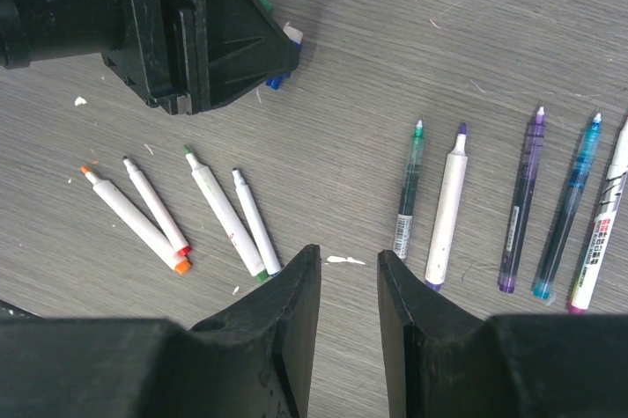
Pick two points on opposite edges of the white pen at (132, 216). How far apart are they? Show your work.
Actual size: about 11.3 cm
Opposite edges: (82, 166), (186, 270)
Apparent size = sqrt((186 - 82)^2 + (270 - 166)^2) = 147 px
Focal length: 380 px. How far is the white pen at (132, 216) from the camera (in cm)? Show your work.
Depth = focal length * actual size / apparent size = 380 * 11.3 / 147 = 29.2 cm
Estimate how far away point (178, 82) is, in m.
0.169
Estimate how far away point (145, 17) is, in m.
0.141
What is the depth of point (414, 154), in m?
0.247
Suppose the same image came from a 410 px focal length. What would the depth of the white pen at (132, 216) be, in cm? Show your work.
Depth = focal length * actual size / apparent size = 410 * 11.3 / 147 = 31.5 cm
